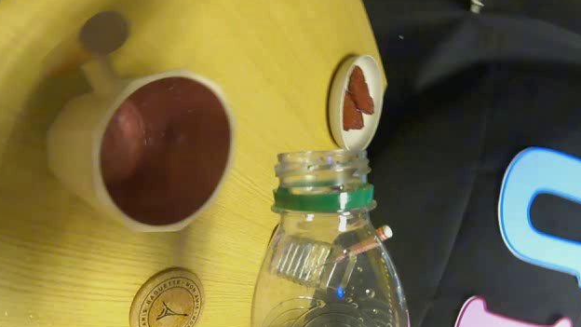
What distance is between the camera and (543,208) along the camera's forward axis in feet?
1.567

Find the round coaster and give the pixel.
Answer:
(167, 307)

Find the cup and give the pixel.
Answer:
[153,150]

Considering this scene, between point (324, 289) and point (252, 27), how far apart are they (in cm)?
34.2

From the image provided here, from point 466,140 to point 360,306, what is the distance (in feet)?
2.240

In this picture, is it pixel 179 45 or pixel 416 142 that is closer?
pixel 179 45

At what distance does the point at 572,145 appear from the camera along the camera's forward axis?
1.644 feet

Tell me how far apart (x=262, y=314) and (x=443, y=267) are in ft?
1.838

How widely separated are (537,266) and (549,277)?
4.0 centimetres

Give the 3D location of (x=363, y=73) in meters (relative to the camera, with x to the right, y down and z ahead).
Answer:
(0.139, -0.219, 0.592)

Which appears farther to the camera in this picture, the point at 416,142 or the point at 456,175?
the point at 416,142

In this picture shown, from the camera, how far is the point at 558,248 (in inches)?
16.73

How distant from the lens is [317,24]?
448 millimetres

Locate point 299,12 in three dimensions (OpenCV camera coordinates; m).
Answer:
(0.002, -0.259, 0.398)

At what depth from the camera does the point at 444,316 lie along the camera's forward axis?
46.9cm

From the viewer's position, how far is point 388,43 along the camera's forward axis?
86.8cm

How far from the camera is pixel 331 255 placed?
0.085 meters

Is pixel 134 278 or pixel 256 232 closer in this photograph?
pixel 134 278

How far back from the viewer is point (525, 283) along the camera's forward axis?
426mm
